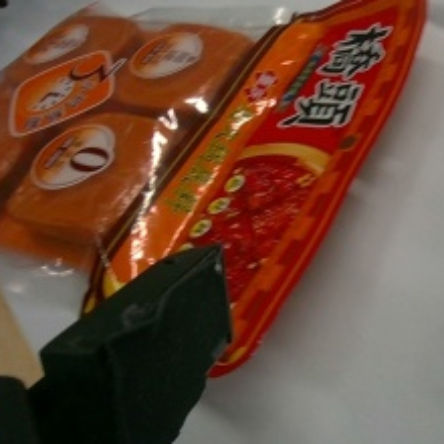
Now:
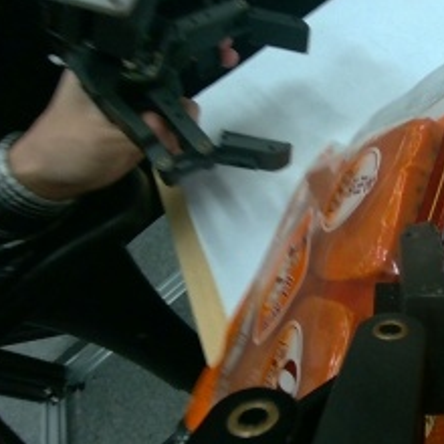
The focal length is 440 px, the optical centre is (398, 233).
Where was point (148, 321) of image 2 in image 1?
out of view
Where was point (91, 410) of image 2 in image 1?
out of view
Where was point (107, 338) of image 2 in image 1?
out of view
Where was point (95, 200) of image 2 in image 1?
out of view
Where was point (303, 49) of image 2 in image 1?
out of view
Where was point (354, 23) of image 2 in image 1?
out of view
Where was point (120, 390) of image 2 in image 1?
out of view
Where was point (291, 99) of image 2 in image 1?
out of view
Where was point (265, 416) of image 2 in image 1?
on the gripper
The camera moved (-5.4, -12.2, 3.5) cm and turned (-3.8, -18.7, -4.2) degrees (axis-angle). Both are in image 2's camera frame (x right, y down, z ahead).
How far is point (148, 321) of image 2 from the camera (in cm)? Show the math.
Same point in image 1: out of view, so can't triangulate
Estimated depth ≈ 42.9 cm
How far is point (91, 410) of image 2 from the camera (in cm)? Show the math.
Same point in image 1: out of view, so can't triangulate
Estimated depth ≈ 116.5 cm
